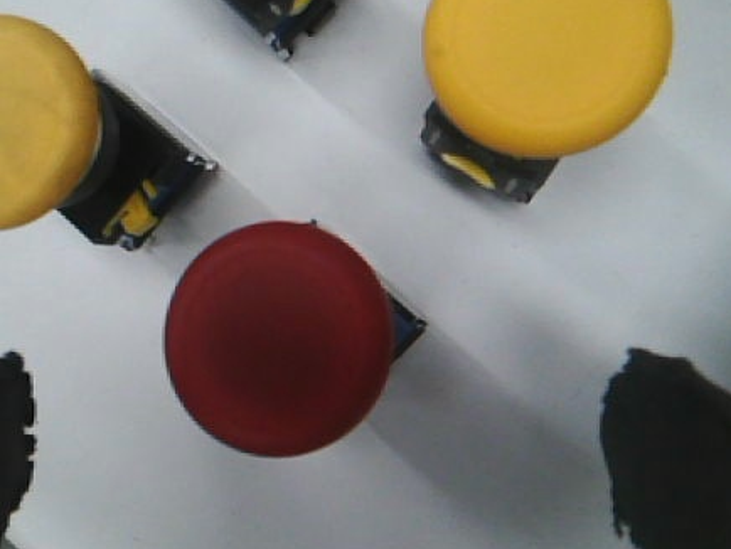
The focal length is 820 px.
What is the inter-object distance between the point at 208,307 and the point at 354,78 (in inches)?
3.71

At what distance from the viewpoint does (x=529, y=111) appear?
0.13 metres

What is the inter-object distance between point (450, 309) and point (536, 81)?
86 millimetres

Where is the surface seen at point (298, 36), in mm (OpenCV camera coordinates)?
(-17, -61, 209)

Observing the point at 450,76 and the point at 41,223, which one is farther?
the point at 41,223

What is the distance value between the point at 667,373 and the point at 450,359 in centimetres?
10.0

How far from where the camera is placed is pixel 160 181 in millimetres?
182

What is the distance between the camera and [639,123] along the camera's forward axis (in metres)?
0.20

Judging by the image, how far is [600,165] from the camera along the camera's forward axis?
7.95 inches

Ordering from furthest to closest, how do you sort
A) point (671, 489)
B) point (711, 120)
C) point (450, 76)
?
point (711, 120)
point (450, 76)
point (671, 489)

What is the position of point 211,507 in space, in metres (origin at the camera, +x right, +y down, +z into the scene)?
(-0.039, 0.059, 0.211)

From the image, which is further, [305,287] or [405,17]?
[405,17]

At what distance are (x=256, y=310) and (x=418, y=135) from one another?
8.8 cm

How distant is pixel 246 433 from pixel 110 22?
0.433 ft

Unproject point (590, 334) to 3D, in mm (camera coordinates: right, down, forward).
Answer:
(53, 14, 202)

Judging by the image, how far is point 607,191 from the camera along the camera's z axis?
202 millimetres

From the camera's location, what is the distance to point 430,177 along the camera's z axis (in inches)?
8.11

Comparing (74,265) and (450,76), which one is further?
(74,265)

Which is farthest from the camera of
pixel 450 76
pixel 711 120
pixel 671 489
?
pixel 711 120

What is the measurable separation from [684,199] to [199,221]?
0.12 m

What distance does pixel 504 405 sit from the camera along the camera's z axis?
20.4 cm

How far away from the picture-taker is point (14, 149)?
139 mm

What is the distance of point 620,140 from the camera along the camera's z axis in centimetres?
20.2
